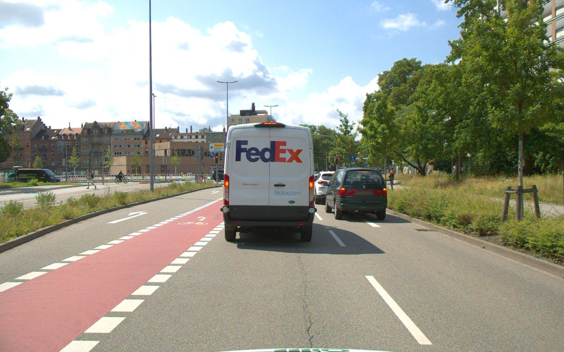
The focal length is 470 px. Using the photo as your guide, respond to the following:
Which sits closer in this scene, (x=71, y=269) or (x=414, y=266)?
(x=71, y=269)

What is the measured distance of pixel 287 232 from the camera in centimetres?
1089

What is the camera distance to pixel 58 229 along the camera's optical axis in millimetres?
12435

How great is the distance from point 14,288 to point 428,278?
5.78 metres

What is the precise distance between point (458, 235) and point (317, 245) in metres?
3.91

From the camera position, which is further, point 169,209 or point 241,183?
point 169,209

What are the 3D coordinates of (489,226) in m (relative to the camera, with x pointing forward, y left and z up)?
(11.29, -4.82, -1.21)

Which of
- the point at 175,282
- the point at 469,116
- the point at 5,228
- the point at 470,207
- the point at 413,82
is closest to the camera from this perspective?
the point at 175,282

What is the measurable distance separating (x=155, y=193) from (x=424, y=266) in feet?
69.8

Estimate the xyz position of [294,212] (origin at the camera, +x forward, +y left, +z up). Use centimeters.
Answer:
(984, -16, -79)

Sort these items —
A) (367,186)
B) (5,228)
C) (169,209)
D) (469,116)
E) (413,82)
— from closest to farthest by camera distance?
(5,228)
(367,186)
(169,209)
(469,116)
(413,82)

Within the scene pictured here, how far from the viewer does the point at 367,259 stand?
8724mm

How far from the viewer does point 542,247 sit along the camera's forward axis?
8777 millimetres

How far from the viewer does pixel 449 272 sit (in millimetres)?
7472

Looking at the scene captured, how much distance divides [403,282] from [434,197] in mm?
8455

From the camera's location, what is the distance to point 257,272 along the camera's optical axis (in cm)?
742

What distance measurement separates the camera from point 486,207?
12.2 metres

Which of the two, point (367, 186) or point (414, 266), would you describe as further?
point (367, 186)

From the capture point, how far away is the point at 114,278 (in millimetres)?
6884

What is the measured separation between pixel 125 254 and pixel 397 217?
35.8ft

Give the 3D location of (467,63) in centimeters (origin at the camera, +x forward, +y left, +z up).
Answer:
(1050, -401, 232)

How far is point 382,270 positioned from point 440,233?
5485 millimetres

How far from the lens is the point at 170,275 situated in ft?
23.1
